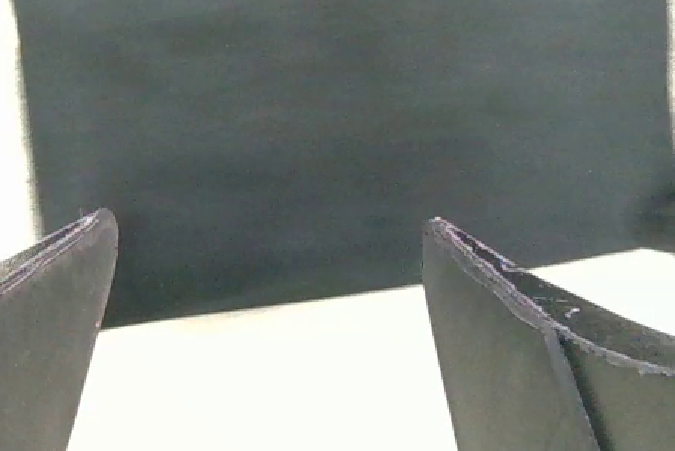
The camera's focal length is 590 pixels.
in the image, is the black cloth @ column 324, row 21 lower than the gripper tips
no
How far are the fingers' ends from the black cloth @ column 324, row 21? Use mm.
roughly 96 mm
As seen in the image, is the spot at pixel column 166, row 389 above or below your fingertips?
below
